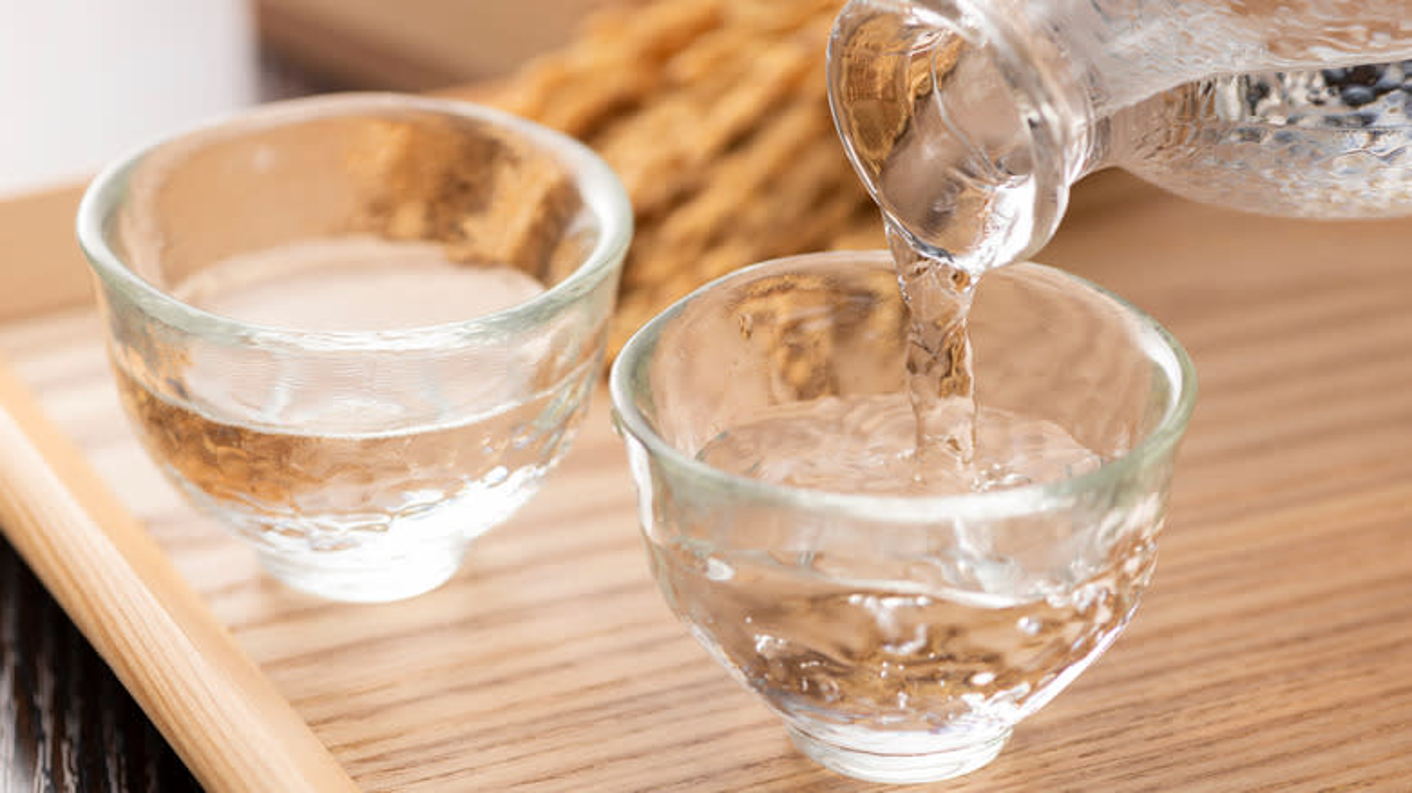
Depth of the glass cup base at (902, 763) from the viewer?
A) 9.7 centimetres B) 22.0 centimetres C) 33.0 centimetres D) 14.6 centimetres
C) 33.0 centimetres

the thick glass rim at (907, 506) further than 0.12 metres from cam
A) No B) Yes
B) Yes

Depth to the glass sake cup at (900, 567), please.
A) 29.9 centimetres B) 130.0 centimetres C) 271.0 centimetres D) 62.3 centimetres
A) 29.9 centimetres

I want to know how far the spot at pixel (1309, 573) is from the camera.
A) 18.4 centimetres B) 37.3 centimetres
B) 37.3 centimetres

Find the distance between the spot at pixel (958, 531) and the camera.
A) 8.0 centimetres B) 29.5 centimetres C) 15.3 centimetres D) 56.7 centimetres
B) 29.5 centimetres

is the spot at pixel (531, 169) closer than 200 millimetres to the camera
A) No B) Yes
A) No

